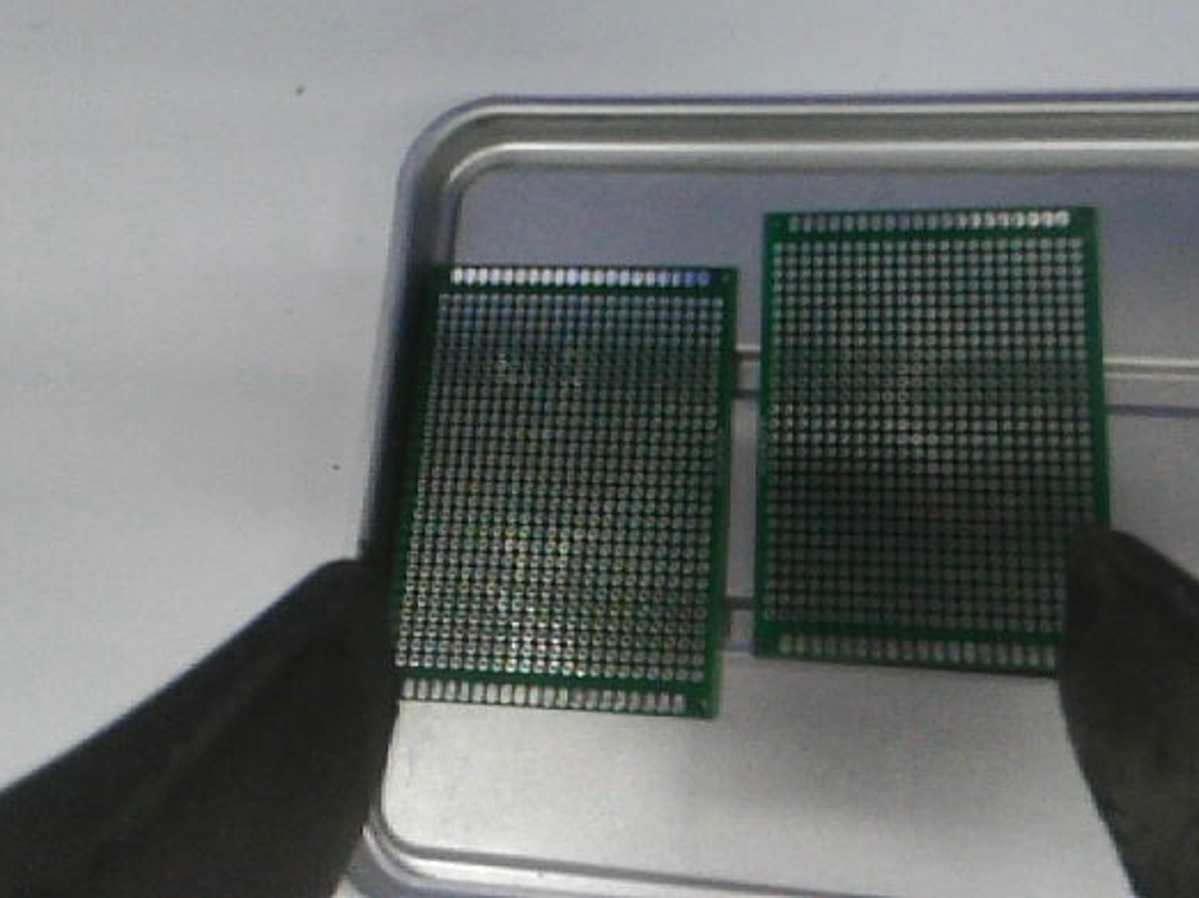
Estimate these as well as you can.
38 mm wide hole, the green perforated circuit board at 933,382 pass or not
No
